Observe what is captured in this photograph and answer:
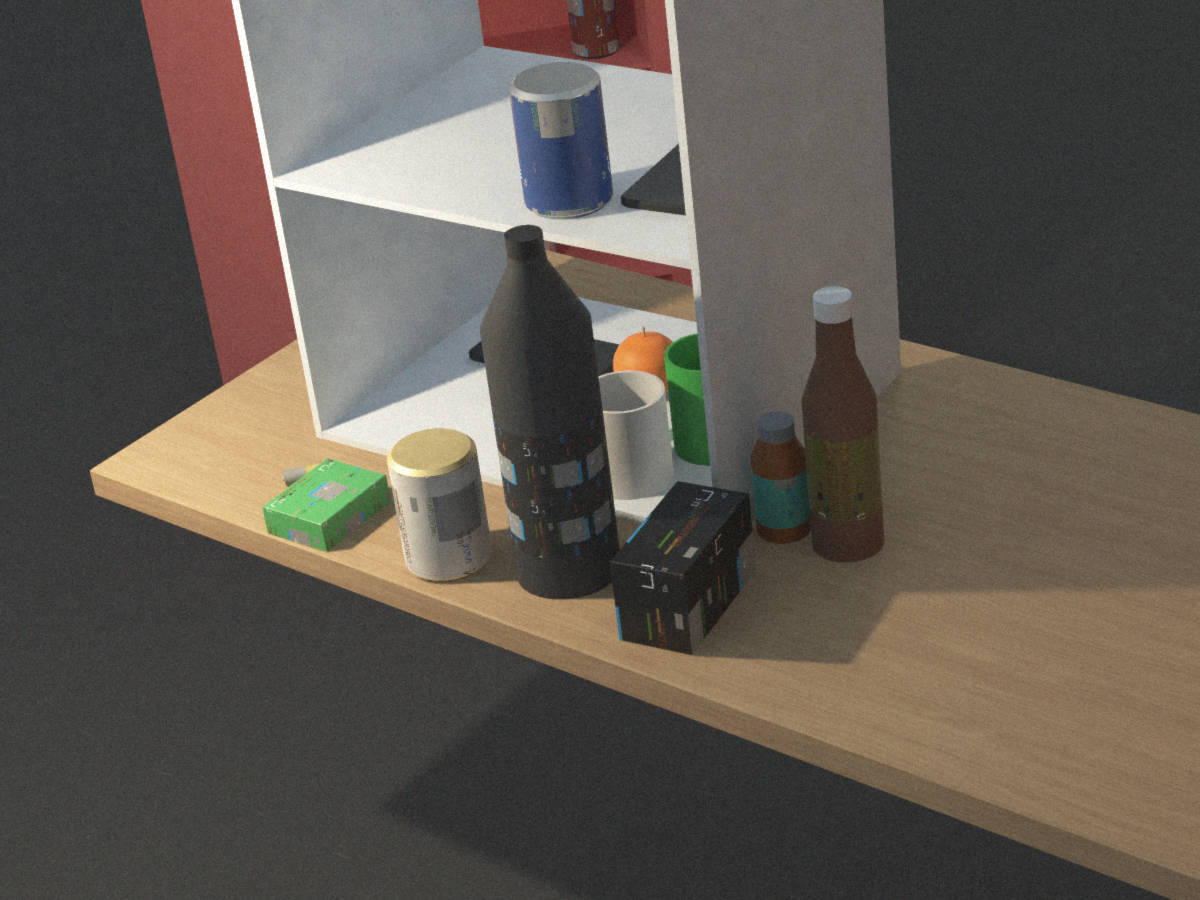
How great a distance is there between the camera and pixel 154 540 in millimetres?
3294

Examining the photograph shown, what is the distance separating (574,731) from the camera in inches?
111.55

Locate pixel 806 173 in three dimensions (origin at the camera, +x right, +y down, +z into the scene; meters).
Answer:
(0.170, -0.228, 2.005)

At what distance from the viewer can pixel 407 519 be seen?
6.553 feet

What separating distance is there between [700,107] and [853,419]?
0.907 ft

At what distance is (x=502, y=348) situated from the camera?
6.137ft

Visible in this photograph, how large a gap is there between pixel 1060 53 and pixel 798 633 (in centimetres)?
271.8

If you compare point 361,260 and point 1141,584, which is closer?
point 1141,584

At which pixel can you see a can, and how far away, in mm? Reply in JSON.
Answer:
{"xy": [440, 504], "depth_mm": 1979}

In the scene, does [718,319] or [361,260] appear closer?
[718,319]

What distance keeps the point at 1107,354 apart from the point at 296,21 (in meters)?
1.689

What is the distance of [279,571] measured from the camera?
3195 millimetres

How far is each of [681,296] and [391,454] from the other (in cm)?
51.7

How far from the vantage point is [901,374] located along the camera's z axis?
2237 millimetres

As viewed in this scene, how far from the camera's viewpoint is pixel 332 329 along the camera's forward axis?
2.227m

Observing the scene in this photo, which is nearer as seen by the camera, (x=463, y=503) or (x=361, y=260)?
(x=463, y=503)

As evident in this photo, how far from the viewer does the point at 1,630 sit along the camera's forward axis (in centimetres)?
314.5

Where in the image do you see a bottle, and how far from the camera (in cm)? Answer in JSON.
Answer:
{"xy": [841, 439], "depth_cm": 192.4}

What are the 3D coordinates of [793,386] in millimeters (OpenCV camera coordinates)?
(165, -54, 2066)
